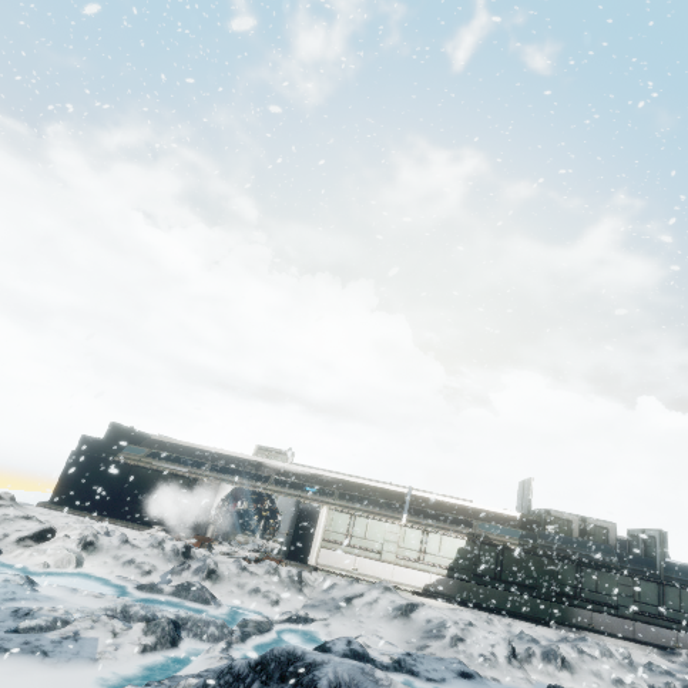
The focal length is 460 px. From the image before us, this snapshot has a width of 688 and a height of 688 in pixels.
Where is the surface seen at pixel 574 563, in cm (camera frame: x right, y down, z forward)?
(1081, 1036, 2031)

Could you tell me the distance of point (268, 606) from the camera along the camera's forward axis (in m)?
17.0

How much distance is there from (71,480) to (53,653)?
17.6 metres

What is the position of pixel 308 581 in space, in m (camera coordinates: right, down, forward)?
(-1.39, 10.40, 19.94)

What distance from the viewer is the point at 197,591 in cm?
1632

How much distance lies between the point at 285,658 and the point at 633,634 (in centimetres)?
1893

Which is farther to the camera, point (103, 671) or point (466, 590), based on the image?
point (466, 590)

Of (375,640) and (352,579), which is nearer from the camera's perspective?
(375,640)

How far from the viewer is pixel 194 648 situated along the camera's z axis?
1196cm

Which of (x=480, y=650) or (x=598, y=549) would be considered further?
(x=598, y=549)

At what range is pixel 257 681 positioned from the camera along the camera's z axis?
7.83 m

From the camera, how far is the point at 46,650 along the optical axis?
389 inches

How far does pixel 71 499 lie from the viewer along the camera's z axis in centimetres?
2499

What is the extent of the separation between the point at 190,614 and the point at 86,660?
3408mm

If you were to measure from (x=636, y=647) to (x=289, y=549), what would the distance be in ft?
53.0

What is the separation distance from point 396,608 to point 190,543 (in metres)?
10.1

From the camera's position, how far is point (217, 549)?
2226 cm

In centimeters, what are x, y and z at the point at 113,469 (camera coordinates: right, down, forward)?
(-1191, 678, 2526)

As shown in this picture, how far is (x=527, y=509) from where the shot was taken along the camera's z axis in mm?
26720

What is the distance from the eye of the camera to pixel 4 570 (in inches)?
640

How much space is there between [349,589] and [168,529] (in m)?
9.67

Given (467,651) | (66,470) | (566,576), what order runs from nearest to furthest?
(467,651) < (566,576) < (66,470)

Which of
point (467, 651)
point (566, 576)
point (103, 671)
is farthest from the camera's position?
point (566, 576)
